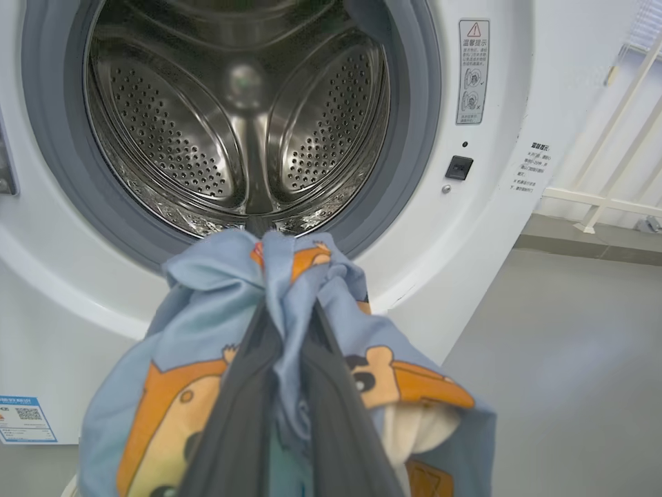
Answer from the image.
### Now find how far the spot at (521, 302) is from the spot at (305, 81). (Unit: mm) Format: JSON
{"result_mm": 902}

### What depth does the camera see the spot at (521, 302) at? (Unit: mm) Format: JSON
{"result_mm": 1060}

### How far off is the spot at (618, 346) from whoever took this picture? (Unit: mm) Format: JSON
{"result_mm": 989}

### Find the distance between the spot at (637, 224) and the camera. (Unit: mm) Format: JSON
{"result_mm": 1800}

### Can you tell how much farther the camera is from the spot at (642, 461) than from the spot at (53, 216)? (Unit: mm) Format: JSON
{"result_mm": 396}

